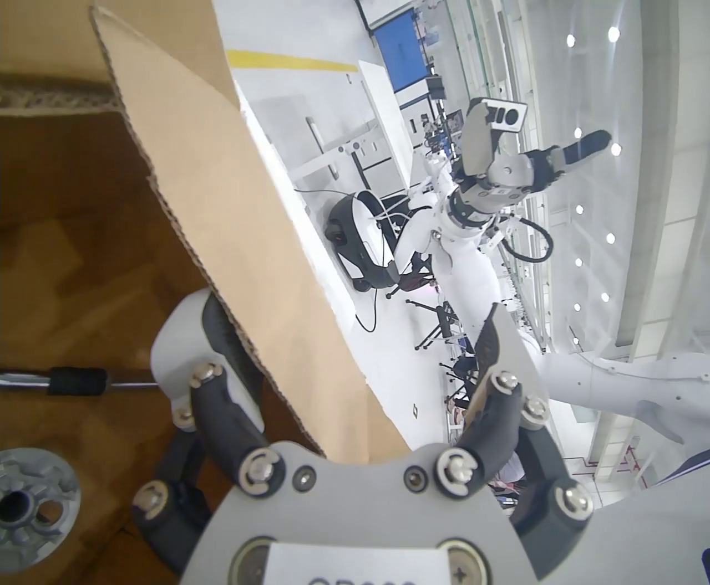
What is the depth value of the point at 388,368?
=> 243 cm
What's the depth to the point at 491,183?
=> 27 cm
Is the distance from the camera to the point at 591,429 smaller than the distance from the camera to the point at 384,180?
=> no
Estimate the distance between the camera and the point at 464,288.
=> 44 cm
